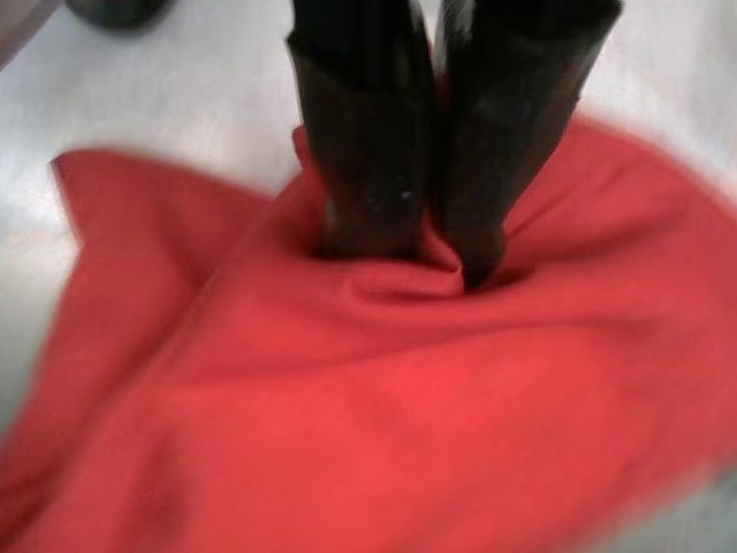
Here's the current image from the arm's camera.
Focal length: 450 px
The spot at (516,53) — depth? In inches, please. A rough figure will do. 2 in
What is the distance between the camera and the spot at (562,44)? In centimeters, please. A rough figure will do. 5 cm
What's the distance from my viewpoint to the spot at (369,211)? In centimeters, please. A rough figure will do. 6 cm
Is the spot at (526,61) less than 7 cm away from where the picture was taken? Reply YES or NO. YES
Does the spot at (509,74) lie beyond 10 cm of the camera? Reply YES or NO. NO
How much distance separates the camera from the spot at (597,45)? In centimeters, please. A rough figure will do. 6 cm
